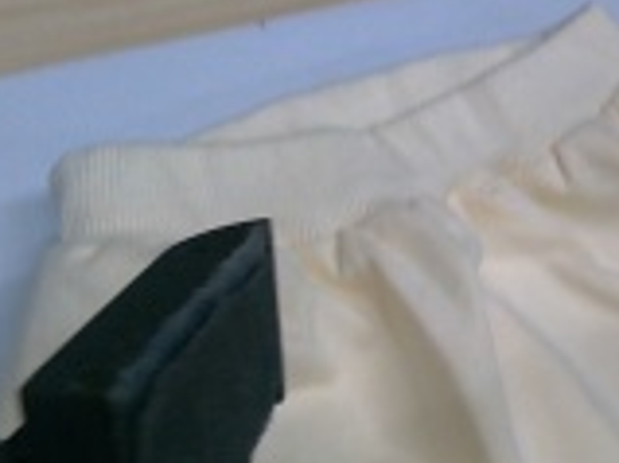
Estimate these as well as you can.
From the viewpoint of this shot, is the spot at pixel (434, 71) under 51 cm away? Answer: yes
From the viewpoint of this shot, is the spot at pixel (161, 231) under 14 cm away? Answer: no
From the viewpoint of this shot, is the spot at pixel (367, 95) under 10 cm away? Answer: no
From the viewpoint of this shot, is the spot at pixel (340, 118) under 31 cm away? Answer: yes
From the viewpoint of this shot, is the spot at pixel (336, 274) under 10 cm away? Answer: no
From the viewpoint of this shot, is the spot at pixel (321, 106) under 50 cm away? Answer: yes
